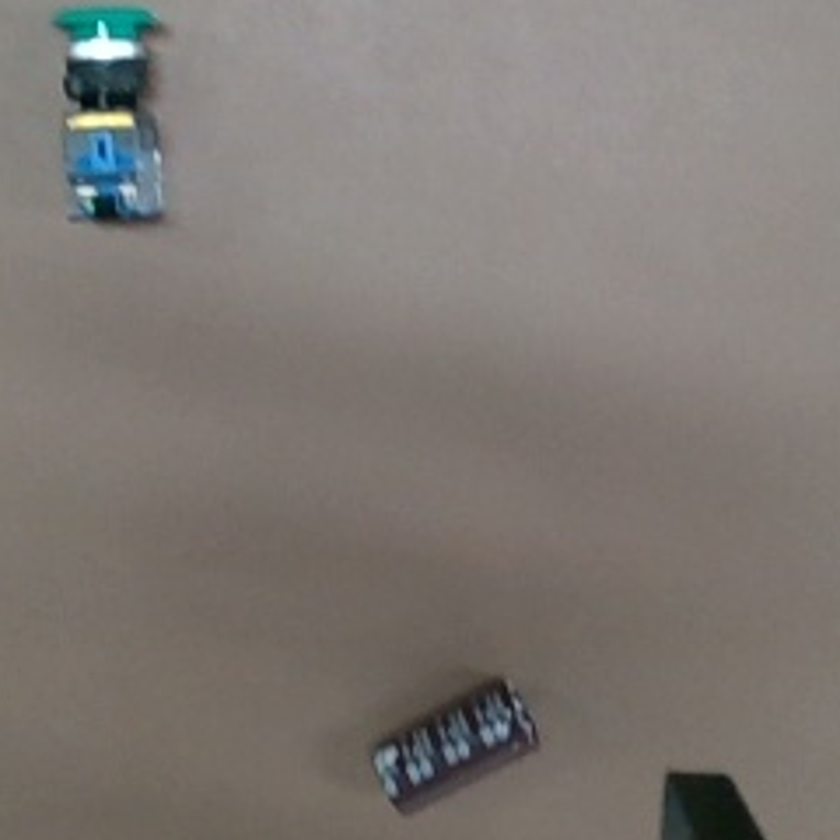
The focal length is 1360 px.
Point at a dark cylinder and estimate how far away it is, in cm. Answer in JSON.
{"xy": [449, 747], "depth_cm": 53.9}
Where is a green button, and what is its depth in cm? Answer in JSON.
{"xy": [106, 117], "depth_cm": 49.4}
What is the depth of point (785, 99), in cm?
52.1
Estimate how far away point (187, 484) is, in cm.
54.8
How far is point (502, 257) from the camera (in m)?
0.53
